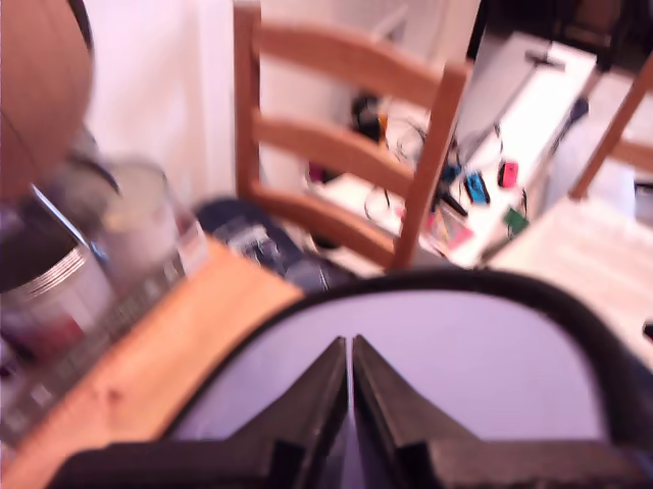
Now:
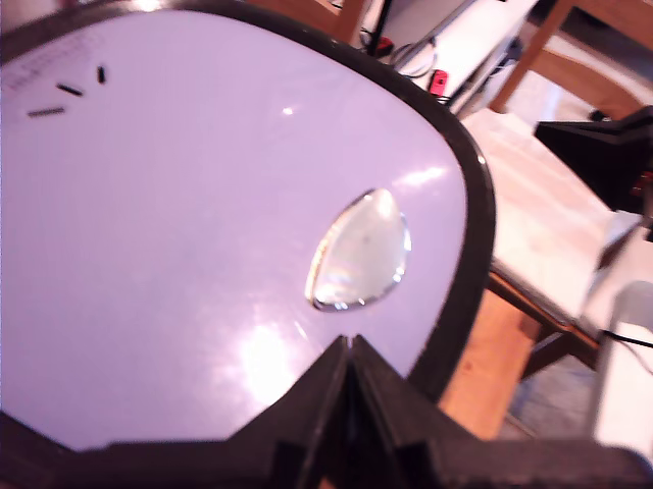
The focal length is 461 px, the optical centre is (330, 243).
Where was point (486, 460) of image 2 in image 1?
on the gripper
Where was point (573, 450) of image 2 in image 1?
on the gripper
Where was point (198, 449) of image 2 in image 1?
on the gripper
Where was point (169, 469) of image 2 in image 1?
on the gripper
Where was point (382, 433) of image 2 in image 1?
on the gripper
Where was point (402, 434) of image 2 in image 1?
on the gripper
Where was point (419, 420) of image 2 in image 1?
on the gripper
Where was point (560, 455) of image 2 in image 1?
on the gripper
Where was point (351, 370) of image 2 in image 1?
on the gripper
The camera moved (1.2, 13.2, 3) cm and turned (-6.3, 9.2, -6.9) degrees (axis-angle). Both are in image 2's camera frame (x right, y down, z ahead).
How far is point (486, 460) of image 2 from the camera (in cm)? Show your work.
Match in image 1: it moves with the camera, so can't triangulate
Depth by eye: about 5.4 cm
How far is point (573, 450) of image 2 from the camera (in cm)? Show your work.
Match in image 1: it moves with the camera, so can't triangulate
Depth by eye: about 5.5 cm
